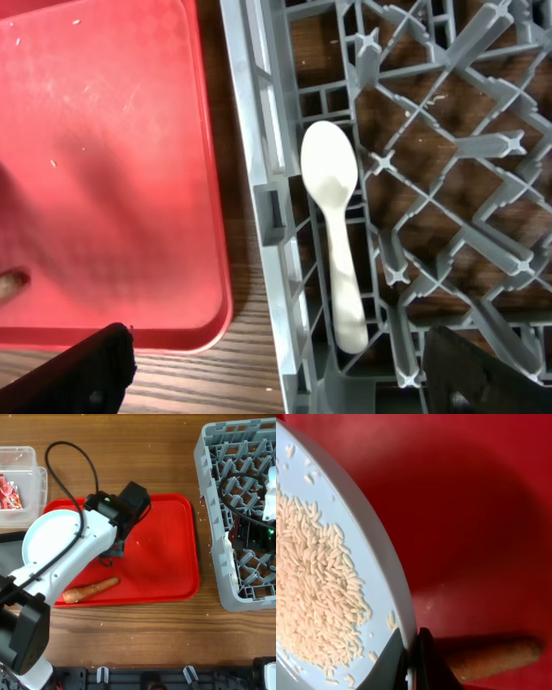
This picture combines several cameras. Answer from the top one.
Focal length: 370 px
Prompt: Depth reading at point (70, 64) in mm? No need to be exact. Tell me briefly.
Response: 297mm.

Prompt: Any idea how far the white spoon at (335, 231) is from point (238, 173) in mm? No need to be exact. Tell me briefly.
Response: Looks like 90mm.

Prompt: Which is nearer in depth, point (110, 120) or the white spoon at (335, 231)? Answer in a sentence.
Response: The nearer one is the white spoon at (335, 231).

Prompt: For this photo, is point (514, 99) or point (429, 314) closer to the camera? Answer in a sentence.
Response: Point (514, 99) is nearer.

